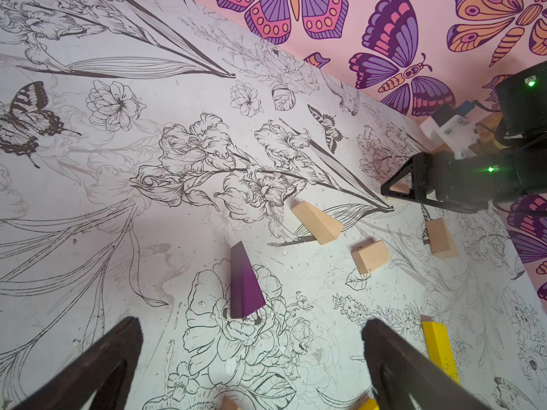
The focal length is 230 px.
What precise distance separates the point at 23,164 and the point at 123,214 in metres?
0.086

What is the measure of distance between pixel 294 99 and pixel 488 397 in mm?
514

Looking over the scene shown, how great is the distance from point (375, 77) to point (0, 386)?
70.6cm

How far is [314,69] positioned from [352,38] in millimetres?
95

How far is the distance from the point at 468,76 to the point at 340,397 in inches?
27.21

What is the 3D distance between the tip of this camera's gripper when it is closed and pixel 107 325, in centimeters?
14.5

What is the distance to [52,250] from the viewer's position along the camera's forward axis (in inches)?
6.54

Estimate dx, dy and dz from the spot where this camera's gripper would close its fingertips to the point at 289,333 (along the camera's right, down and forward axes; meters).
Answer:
(0.023, 0.076, 0.147)

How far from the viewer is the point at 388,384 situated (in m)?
0.086

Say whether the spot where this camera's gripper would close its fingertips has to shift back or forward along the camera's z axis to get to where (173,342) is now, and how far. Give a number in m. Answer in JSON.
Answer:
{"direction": "forward", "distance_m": 0.091}

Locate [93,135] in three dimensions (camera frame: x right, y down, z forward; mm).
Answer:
(-179, -65, 213)

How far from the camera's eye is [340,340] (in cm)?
27.2

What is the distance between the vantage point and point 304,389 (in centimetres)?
23.0

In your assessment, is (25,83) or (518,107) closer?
(25,83)

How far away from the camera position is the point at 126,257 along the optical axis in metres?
0.191

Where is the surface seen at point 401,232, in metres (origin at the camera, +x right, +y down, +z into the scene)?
(0.216, 0.044, 0.414)

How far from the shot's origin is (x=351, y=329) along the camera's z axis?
0.285 metres

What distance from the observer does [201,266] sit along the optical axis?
0.726 ft

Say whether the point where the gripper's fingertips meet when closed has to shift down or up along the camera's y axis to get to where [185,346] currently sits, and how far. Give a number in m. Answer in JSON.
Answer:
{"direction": "down", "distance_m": 0.063}

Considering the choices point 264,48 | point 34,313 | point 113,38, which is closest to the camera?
point 34,313

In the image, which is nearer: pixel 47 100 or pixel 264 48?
pixel 47 100

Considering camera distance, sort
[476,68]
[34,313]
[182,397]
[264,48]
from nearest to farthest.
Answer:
[34,313] → [182,397] → [264,48] → [476,68]

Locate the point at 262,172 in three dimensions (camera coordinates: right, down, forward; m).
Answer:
(-0.017, -0.041, 0.307)

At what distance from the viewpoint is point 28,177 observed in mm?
174

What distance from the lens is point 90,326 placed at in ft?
0.534

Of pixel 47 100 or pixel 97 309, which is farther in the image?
pixel 47 100

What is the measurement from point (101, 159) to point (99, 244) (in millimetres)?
79
